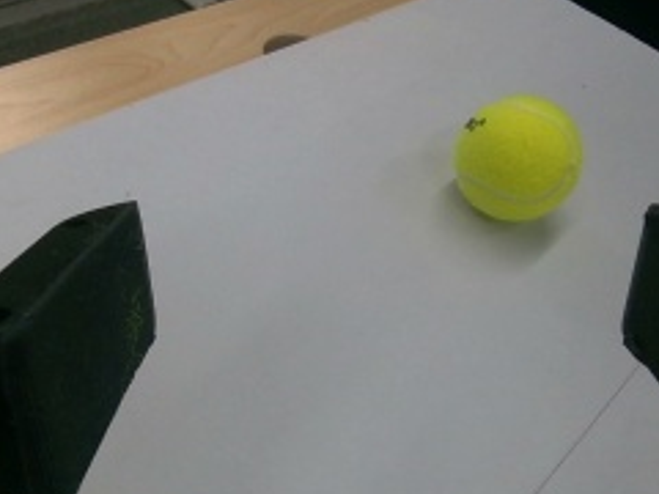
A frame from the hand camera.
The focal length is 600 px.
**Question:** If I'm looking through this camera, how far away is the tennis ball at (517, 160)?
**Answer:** I'd estimate 12 inches.

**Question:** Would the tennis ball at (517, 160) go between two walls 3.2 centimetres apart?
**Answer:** No

